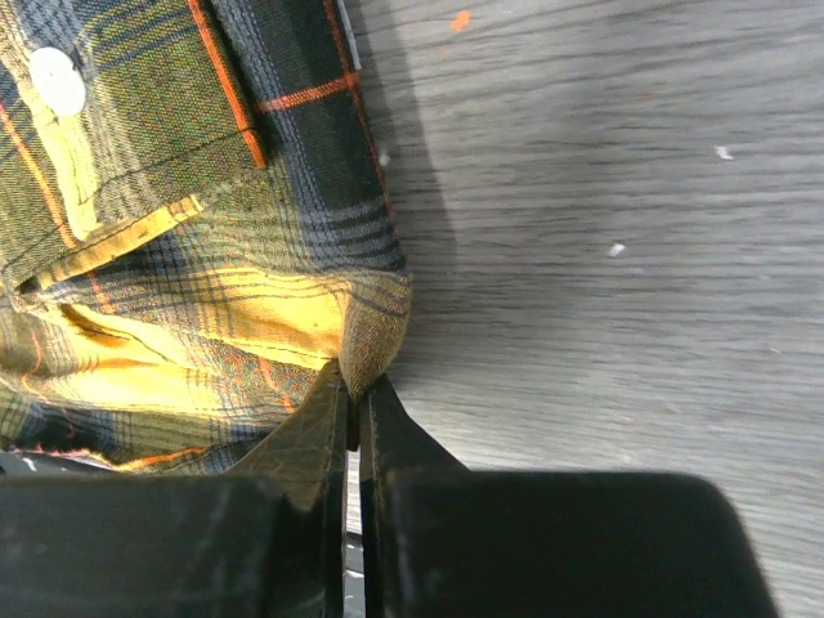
<question>Considering only horizontal position, should the white button near (54,76) be moved right or left to be centred in the frame?</question>
<answer>right</answer>
<question>Relative to the plaid cloth near (130,256), is the white button near (54,76) up or down in the image?</question>
<answer>up</answer>
<question>Assess: is the white button near (54,76) narrow enough for a finger spread of 3 centimeters? Reply YES or NO.</question>
<answer>YES</answer>
<question>To be horizontally centred in the wrist-camera photo, does the plaid cloth near (130,256) need to move right or left?</question>
<answer>right</answer>
